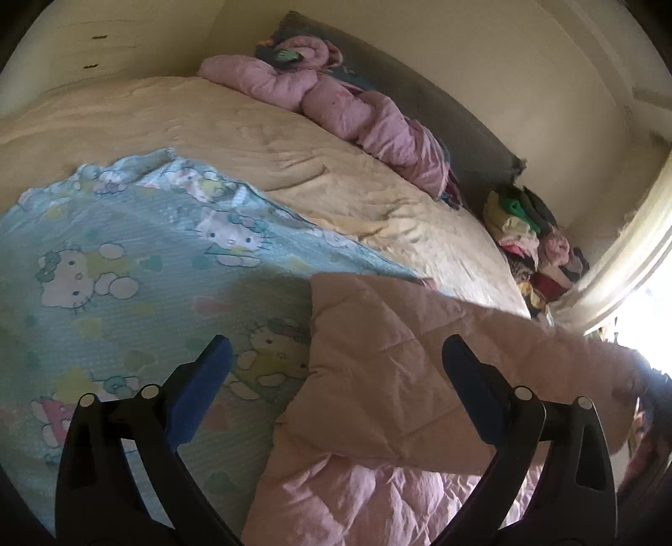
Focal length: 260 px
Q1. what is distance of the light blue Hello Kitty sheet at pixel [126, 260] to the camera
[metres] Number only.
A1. 0.21

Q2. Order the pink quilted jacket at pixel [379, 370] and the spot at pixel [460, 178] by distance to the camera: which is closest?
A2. pink quilted jacket at pixel [379, 370]

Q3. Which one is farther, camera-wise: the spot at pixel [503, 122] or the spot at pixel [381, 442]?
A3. spot at pixel [503, 122]

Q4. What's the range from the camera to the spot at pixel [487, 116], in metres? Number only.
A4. 1.51

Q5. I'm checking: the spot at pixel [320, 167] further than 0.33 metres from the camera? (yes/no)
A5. yes

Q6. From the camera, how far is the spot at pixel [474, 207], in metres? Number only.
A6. 1.74

